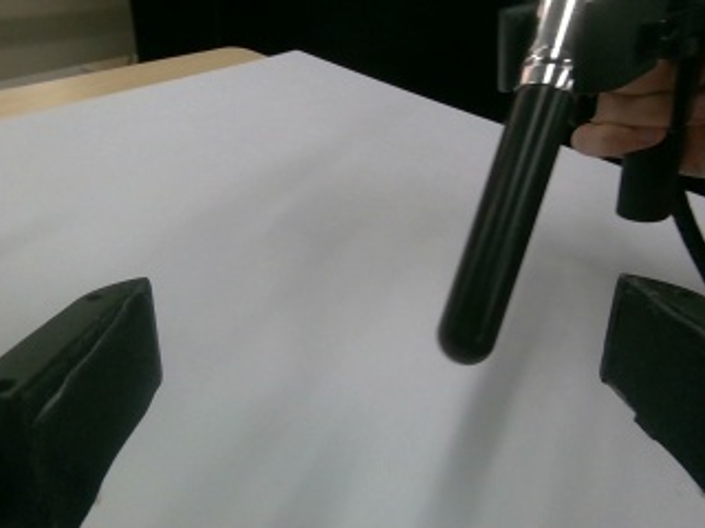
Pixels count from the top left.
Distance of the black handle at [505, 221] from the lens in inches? Roughly 5.1 inches
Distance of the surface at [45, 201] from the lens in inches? Roughly 11.1 inches
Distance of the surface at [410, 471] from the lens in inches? Roughly 7.6 inches
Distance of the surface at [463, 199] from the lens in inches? Roughly 15.2 inches
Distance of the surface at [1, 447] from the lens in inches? Roughly 2.1 inches
